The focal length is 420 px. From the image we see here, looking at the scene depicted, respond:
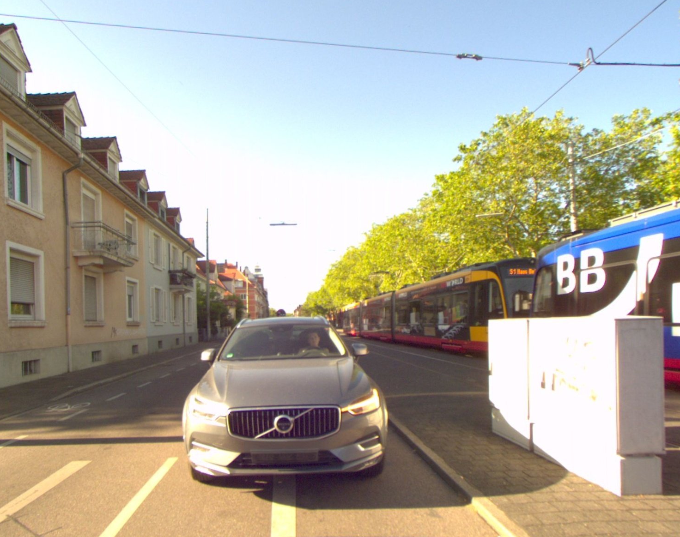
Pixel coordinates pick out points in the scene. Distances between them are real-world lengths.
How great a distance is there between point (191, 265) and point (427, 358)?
21508 mm

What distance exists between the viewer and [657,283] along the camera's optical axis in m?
8.52

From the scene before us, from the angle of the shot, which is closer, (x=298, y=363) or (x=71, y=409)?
(x=298, y=363)

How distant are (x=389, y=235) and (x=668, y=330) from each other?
41.5m

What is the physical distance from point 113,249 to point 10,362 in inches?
234

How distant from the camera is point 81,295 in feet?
45.5

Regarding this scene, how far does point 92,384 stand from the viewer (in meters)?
10.9

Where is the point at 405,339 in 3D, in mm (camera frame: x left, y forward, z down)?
(-3416, 23803, 4062)

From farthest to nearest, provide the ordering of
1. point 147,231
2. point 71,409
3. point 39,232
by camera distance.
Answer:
point 147,231, point 39,232, point 71,409

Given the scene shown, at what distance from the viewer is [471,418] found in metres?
6.68

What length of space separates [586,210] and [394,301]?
13763mm

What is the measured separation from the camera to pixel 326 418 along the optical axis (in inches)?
131

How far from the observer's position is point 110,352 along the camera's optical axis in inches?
621

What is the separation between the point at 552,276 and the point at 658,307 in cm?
305

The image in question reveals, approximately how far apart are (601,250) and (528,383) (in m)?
6.34

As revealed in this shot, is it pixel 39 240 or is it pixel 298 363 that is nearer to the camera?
pixel 298 363

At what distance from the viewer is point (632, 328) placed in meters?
8.85

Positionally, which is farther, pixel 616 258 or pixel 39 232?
pixel 39 232

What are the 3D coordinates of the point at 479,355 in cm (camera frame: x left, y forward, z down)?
(-471, 1524, 312)

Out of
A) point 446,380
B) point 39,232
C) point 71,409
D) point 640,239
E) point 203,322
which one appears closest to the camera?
point 71,409

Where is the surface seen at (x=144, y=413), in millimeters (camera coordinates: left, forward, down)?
(3932, 7611, 2873)

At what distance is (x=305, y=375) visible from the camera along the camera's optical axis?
4.47 meters

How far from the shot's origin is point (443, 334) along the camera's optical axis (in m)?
18.2
